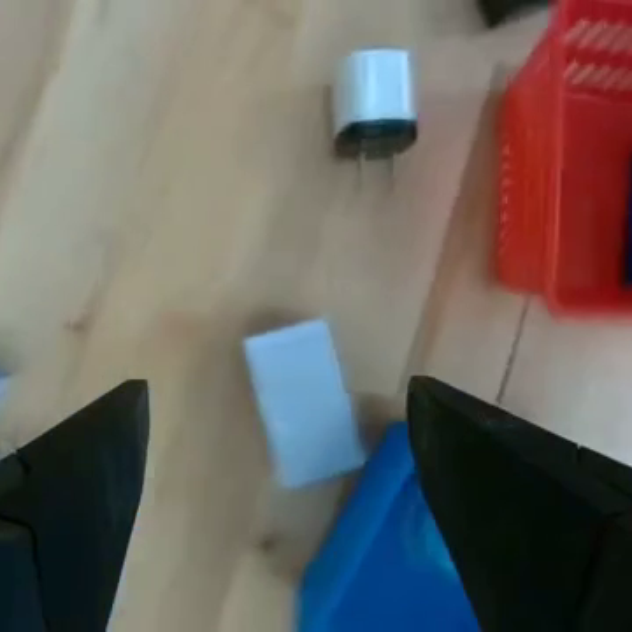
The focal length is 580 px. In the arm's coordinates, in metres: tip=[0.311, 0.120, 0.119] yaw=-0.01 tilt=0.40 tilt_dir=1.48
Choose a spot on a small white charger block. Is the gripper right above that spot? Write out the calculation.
Small white charger block: at (302, 397)
Going straight down, the gripper lands at: (252, 369)
Gap right in the picture ≈ 0.020 m
Gap up in the picture ≈ -0.012 m
Picture right, in the arm's axes = (cos(yaw), sin(yaw)) = (cos(-0.01), sin(-0.01)) = (1.000, -0.010)
Picture up, in the arm's axes = (-sin(yaw), cos(yaw)) = (0.010, 1.000)
Move = gap right · picture right + gap up · picture up = 0.020 · (1.000, -0.010) + (-0.012) · (0.010, 1.000) = (0.020, -0.012) m
Target = tip + move = (0.311, 0.120) + (0.020, -0.012) = (0.331, 0.108) m
Distance to move = √(0.020² + (-0.012)²) = 0.023 m
Lined up (within 0.02 m)? 0.023 ≥ 0.02, so no
